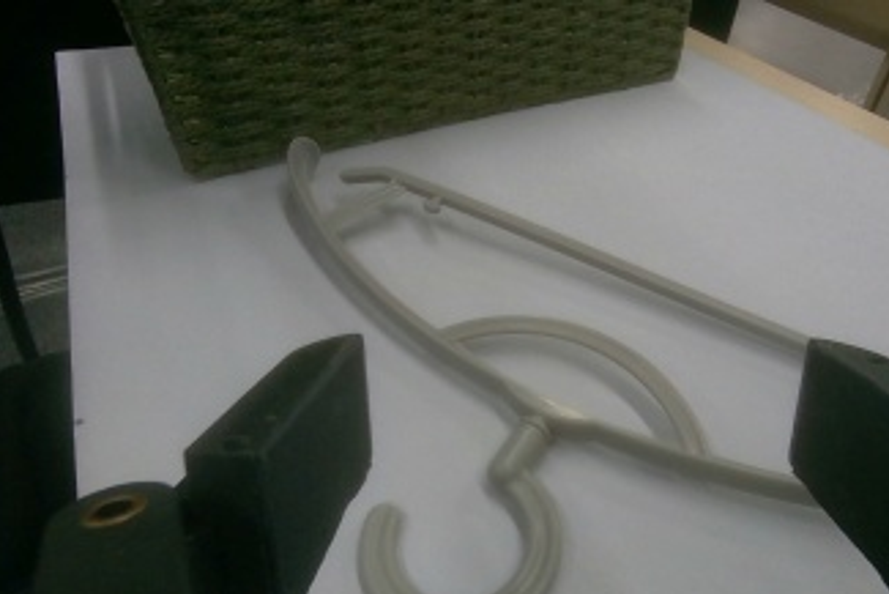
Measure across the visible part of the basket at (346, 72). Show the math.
Actual size ≈ 31.4 cm
Edges: (154, 88), (616, 88)
Apparent size = 616 - 154 = 462 px
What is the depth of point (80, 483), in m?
0.20
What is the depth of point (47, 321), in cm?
117.0
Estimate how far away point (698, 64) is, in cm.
51.6
